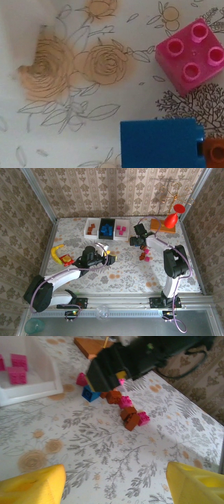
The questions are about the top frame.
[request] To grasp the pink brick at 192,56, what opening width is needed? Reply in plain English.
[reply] My estimate is 3.4 centimeters.
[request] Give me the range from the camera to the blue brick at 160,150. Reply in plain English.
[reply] Its depth is about 13.5 centimeters.
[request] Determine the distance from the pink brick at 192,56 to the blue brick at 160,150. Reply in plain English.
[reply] Looks like 5.7 centimeters.
